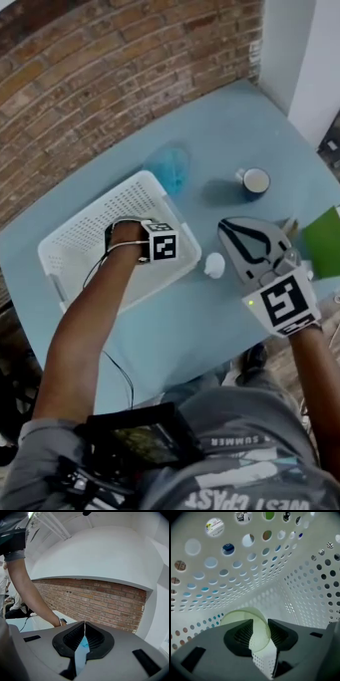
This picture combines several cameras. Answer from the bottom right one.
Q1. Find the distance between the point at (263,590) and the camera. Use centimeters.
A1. approximately 16.7 cm

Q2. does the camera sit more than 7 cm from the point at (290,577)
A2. yes

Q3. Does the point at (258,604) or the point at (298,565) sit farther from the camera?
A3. the point at (258,604)

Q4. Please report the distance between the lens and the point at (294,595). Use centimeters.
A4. approximately 13.1 cm

